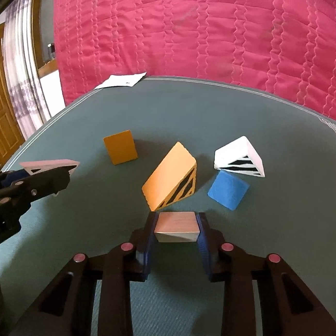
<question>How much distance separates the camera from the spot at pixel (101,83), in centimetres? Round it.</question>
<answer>about 53 centimetres</answer>
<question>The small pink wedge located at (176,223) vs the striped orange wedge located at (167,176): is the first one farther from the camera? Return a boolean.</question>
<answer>false</answer>
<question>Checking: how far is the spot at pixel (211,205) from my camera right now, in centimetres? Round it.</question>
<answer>about 14 centimetres</answer>
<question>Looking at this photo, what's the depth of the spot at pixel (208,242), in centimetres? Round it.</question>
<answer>about 8 centimetres</answer>
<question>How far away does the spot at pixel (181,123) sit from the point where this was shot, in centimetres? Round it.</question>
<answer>about 23 centimetres</answer>
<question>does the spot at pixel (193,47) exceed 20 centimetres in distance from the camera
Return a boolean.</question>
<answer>true</answer>
